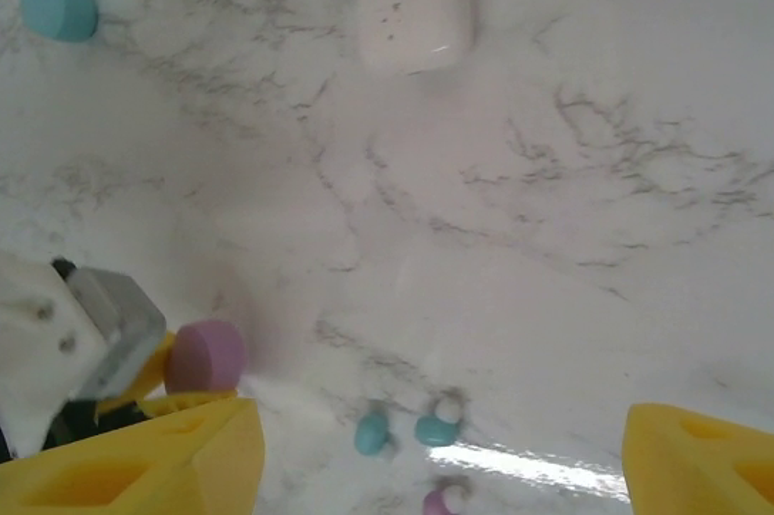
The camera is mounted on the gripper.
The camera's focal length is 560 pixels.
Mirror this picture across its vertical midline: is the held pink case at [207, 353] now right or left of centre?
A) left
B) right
B
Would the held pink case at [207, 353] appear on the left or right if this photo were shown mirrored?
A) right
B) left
A
